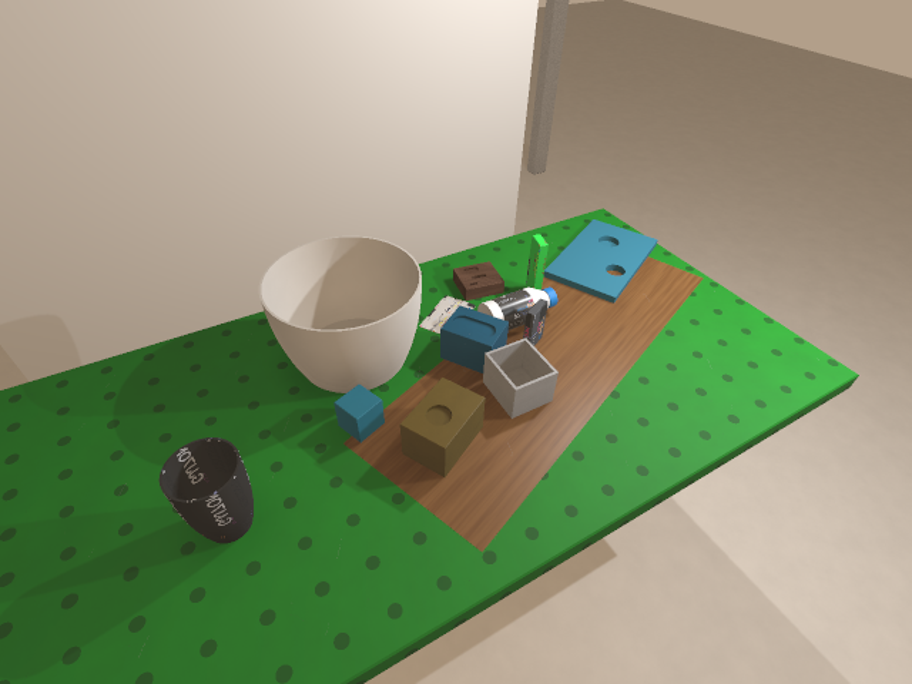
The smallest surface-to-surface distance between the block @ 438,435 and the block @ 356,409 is 46 millimeters.
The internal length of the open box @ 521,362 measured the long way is 64 millimeters.
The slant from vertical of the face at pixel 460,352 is 0°.
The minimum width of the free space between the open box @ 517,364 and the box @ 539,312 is 30 millimeters.
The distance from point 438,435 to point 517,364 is 192 millimeters.
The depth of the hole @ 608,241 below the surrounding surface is 11 millimeters.
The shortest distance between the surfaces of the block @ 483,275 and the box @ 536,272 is 40 millimeters.
